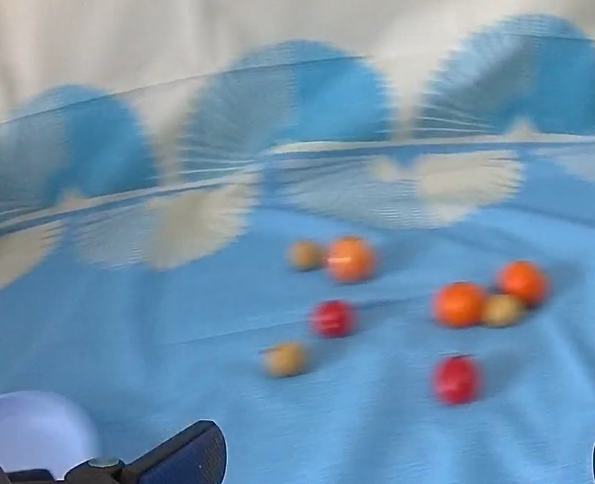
(1) Give me the range from the camera to pixel 450,293. Tell me briefly.
Solution: It's about 16.1 inches away.
(2) Camera distance of the red fruit @ 456,379? Tell me briefly.
Solution: 13.3 inches from the camera.
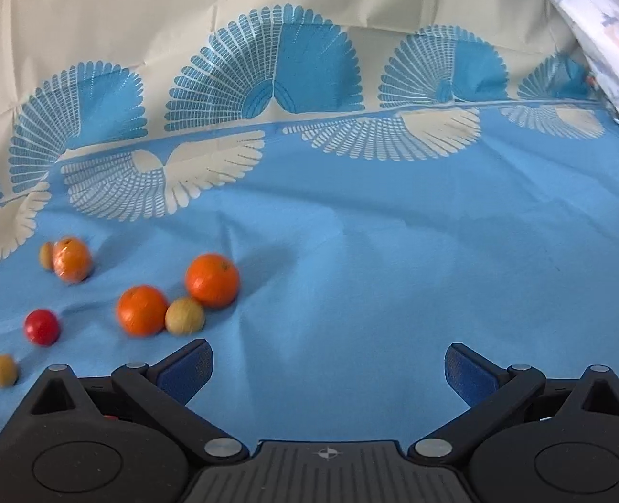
(3) Give me the range from the camera to the longan @ 184,316. Tell me briefly.
Solution: It's about 8.5 inches away.
(4) Camera distance of pixel 307,232? Tell me briefly.
Solution: 10.9 inches from the camera.
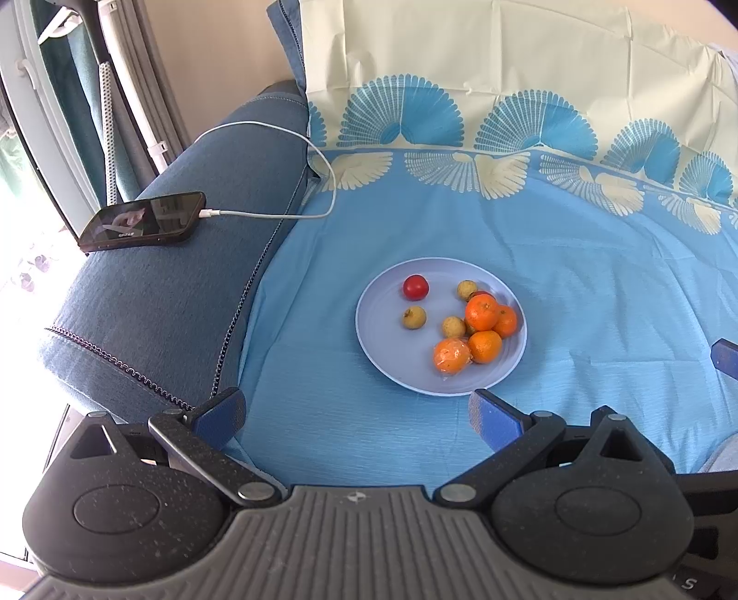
(5) Give me the range from the camera to the wrapped orange @ 452,355. Tell me briefly.
Solution: It's about 13.0 inches away.
(6) Camera distance of the red tomato @ 415,286? Tell me briefly.
Solution: 16.1 inches from the camera.
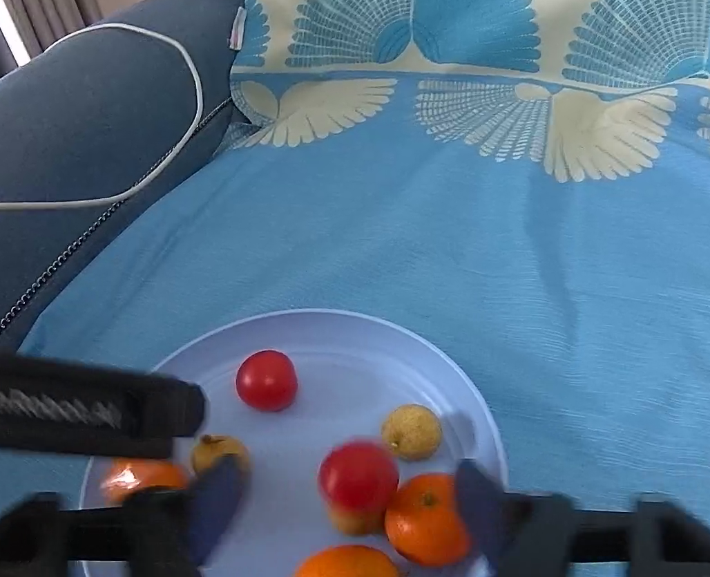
(7) Give me the range from the camera to pixel 501,428. Tell me briefly.
Solution: It's about 9.2 inches away.
(8) Camera distance of pixel 289,296? Tell me briefly.
Solution: 12.6 inches from the camera.
